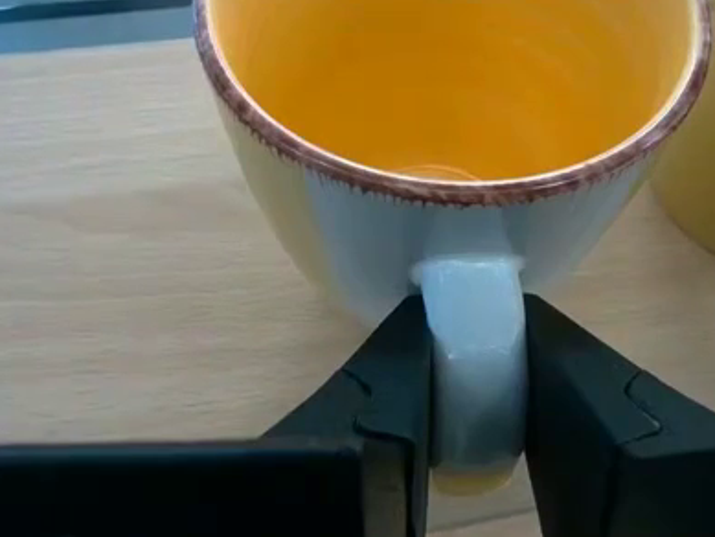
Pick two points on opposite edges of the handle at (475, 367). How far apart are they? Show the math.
True size ≈ 3.2 cm
Edges: (465, 256), (485, 476)
Apparent size = √((485 - 465)² + (476 - 256)²) = 221 px
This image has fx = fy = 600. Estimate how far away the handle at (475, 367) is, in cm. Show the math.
Distance = focal length × true size / apparent size = 600 × 3.2 / 221 = 8.7 cm
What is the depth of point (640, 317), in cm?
19.2
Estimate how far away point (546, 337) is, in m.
0.085
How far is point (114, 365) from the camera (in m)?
0.177
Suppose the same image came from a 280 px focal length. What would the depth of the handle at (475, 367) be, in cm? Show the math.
Distance = focal length × true size / apparent size = 280 × 3.2 / 221 = 4.1 cm
